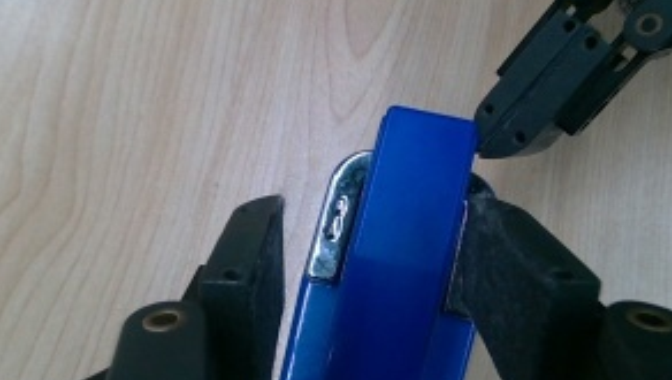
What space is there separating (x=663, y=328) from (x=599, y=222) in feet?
0.378

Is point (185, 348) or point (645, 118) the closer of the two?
point (185, 348)

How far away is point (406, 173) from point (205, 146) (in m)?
0.104

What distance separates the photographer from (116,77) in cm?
20.1

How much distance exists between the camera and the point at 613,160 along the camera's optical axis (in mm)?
176

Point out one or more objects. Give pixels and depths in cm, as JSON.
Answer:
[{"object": "stapler", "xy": [399, 312], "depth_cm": 11.0}]

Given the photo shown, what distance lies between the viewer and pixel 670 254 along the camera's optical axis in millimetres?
165

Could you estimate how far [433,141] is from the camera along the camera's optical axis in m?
0.112

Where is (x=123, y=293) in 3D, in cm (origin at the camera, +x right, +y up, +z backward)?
(-7.6, -3.7, -17.4)

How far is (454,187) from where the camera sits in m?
0.108

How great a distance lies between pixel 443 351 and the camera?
0.347 feet

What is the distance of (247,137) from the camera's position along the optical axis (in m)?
0.189

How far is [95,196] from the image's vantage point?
0.186 metres

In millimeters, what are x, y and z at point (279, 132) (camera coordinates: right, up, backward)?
(-21, 22, -189)

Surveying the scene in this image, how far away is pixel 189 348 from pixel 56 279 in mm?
143

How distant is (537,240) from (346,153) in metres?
0.110

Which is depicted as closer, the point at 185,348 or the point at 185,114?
the point at 185,348

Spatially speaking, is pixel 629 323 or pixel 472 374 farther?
pixel 472 374
